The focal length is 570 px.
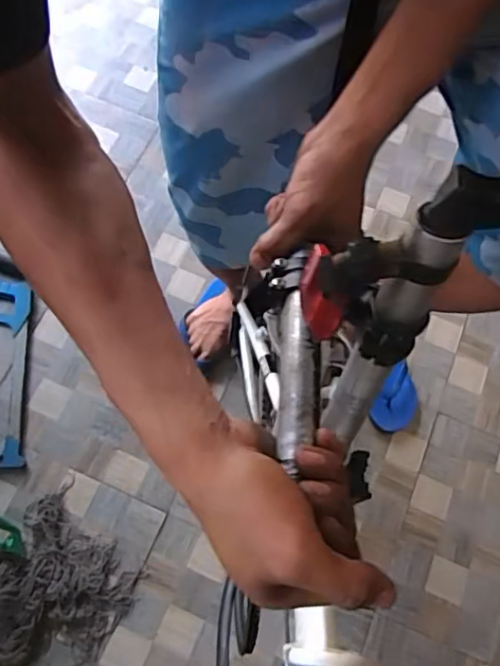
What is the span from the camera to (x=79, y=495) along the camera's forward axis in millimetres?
985

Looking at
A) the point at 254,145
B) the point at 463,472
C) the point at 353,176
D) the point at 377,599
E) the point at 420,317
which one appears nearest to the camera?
the point at 377,599

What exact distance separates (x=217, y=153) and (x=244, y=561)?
455 mm

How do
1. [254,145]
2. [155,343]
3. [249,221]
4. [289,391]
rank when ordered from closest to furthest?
[155,343] < [289,391] < [254,145] < [249,221]

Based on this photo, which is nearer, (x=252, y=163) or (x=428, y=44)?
(x=428, y=44)

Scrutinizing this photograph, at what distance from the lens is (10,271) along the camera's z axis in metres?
1.147

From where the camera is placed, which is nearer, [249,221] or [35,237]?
[35,237]

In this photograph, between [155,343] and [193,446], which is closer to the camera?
[193,446]

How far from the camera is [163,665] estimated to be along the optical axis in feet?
2.913

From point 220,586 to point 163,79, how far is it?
2.577 ft

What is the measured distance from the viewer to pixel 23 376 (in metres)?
1.055

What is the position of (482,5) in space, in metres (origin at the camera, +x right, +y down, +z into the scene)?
(0.146, -0.206, 0.388)

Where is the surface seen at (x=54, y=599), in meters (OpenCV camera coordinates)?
(-0.325, 0.443, 0.891)

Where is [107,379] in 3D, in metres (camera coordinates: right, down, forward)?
(-0.080, 0.027, 0.309)

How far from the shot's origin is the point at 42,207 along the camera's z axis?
1.031ft

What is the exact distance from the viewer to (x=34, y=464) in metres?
0.998

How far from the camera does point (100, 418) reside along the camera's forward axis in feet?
3.413

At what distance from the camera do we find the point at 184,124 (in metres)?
0.603

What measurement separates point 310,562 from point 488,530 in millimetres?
910

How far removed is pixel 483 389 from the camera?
1160mm

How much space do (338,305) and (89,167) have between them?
17.3 cm

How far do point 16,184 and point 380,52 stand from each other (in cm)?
26.4

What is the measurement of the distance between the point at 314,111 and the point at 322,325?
0.983ft
